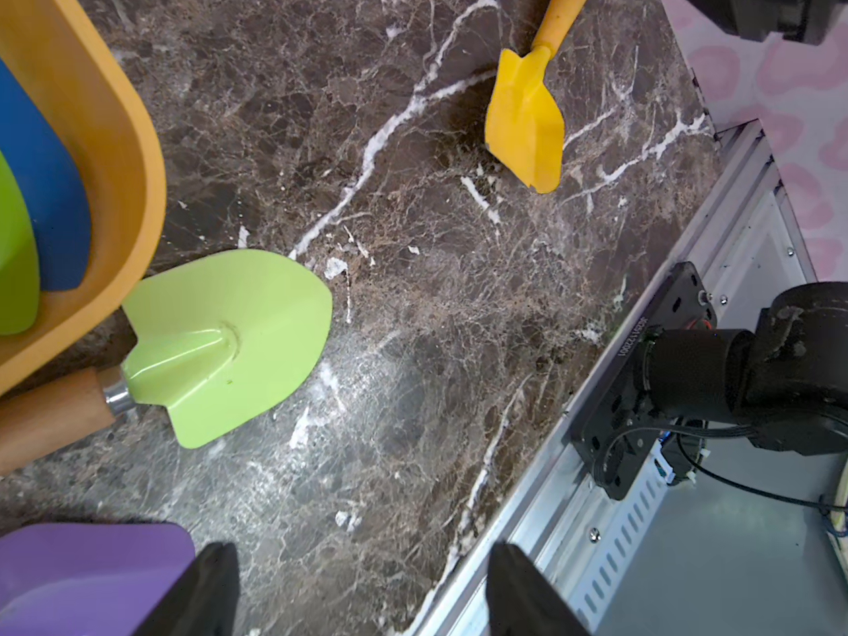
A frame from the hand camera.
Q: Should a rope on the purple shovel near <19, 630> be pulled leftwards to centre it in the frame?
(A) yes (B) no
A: B
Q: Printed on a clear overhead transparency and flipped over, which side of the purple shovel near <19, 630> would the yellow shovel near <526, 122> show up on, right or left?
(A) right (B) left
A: B
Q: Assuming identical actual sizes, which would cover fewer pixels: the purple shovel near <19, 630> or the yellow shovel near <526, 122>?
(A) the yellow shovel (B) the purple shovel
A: A
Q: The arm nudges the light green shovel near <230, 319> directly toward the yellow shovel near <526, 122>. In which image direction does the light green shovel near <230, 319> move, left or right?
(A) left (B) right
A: B
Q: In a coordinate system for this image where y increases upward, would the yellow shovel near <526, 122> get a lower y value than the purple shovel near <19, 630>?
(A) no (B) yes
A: A
